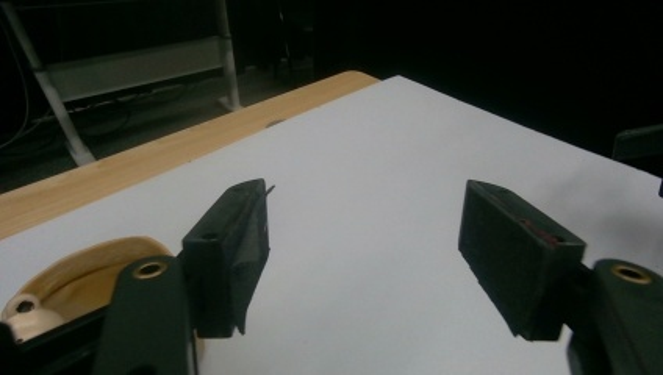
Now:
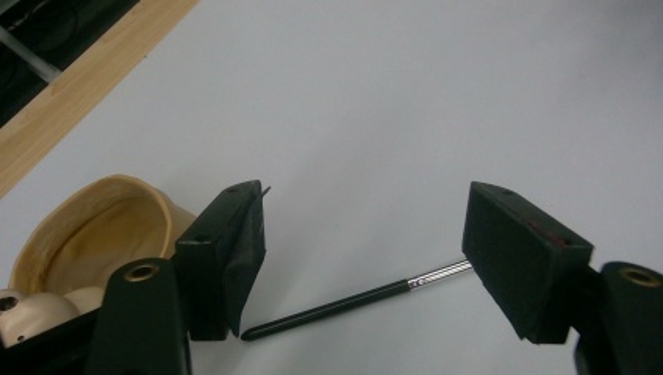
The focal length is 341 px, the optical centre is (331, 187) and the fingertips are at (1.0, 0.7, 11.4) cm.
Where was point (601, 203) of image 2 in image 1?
out of view
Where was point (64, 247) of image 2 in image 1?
[66, 286]
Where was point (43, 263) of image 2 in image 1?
[45, 292]
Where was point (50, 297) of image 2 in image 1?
[56, 314]
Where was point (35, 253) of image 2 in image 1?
[44, 282]
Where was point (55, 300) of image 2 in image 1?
[59, 317]
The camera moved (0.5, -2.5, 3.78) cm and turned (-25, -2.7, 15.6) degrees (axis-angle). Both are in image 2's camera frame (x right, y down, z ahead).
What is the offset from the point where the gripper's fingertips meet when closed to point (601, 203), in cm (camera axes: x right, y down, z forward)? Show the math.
Same point in image 1: out of view, so can't triangulate
Estimated depth ~ 20.3 cm
Right of the camera = (x - centre x) * depth / focal length = (601 - 331) * 20.3 / 341 = 16.1 cm
Down from the camera = (y - centre y) * depth / focal length = (203 - 187) * 20.3 / 341 = 1.0 cm
Offset = (right, down, depth) - fingertips = (16.1, 1.0, 20.3) - (1.0, 0.7, 11.4) = (15.1, 0.3, 8.9) cm
Would closing now pinch that exact spot? no
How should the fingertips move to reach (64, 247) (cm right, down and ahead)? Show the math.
Same point in image 1: (66, 286)
Lens distortion: small
Corrected for the turn = (66, 286) rotated by (25, 2.7, -15.6) degrees = (120, 194)
Disparity in x = 120 - 64 = 56 px
Pixels from centre = 120 - 331 = -211 px
Depth = (focal length * move right - pixels from centre * move ahead) / disparity = (341 * 0.5 - (-211) * 3.78) / 56 = (170.5 - (-797.58)) / 56 = 968.08 / 56 = 17.3 cm
Right of the camera ~ -13.7 cm
Down from the camera ~ 3.1 cm
Offset = (right, down, depth) - fingertips = (-13.7, 3.1, 17.3) - (1.0, 0.7, 11.4) = (-14.7, 2.4, 5.9) cm
Would closing now pinch that exact spot? no
